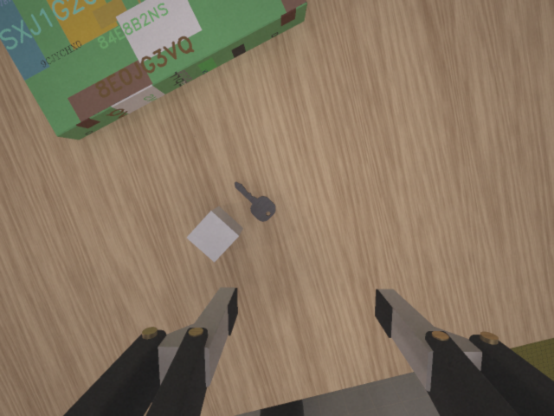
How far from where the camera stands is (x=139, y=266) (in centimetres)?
25.2

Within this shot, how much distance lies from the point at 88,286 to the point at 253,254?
15.6 cm

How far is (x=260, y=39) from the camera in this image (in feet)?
0.71

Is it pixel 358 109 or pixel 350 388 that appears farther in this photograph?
pixel 350 388

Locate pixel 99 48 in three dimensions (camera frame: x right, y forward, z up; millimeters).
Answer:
(-131, 203, 118)

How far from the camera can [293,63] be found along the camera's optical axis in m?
0.23

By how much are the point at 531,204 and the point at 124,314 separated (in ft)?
1.26

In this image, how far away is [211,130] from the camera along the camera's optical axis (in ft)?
0.77

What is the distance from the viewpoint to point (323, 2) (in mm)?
222

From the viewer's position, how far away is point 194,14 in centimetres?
20.0

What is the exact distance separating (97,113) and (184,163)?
7.2 cm

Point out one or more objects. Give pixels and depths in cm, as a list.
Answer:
- key [258, 204]: 24.0 cm
- cube [215, 233]: 21.7 cm

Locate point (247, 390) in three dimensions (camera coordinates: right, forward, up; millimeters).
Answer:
(-29, 269, -179)

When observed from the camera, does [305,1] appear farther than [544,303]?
No

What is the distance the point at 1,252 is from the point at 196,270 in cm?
17.9

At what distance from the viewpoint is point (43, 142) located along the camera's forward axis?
0.24m

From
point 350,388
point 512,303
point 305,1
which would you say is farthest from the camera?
point 350,388

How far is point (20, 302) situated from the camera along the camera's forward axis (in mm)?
256
